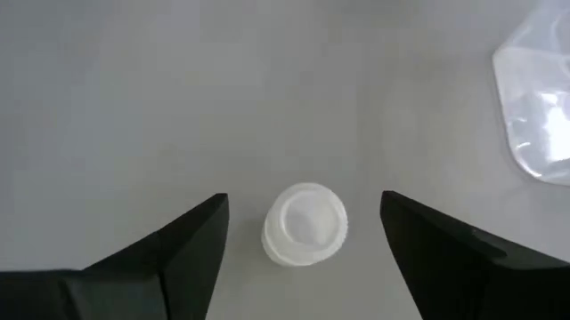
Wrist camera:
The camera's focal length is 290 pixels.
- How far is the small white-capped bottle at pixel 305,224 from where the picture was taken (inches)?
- roughly 4.1 inches
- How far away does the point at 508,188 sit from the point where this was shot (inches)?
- roughly 7.2 inches
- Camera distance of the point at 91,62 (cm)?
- roughly 17.7 centimetres
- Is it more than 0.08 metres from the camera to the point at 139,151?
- yes
